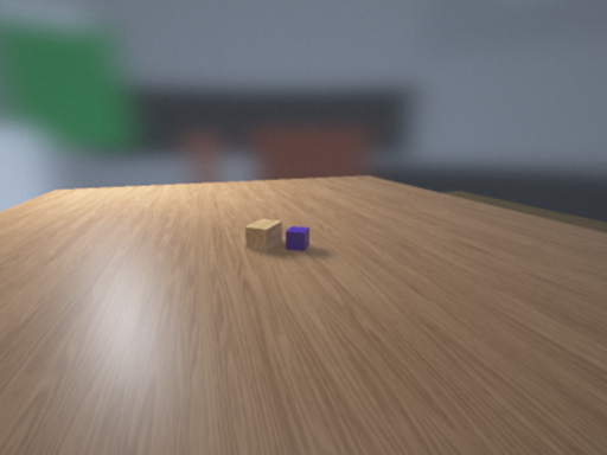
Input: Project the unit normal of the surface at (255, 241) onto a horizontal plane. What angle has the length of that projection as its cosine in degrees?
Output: 0
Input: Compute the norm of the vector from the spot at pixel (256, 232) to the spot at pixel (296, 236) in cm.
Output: 6.3
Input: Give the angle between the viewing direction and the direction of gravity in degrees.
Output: 74
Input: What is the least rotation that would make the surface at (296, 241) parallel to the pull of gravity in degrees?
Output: 0
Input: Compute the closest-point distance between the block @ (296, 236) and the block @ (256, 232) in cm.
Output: 2.1
